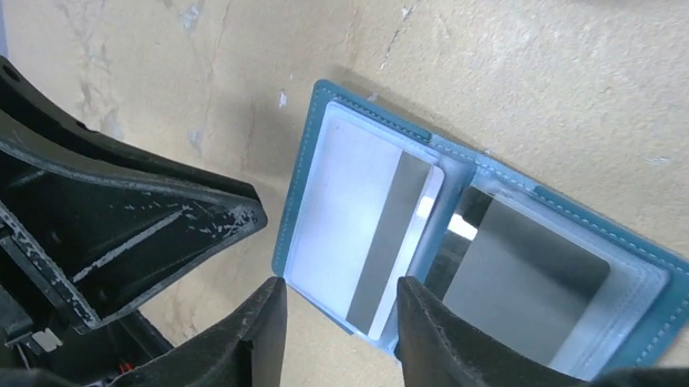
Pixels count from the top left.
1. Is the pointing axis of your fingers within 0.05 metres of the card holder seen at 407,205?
yes
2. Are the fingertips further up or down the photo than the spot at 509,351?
up
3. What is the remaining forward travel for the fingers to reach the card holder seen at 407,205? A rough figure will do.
approximately 4 centimetres
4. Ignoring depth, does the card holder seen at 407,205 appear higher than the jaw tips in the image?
yes
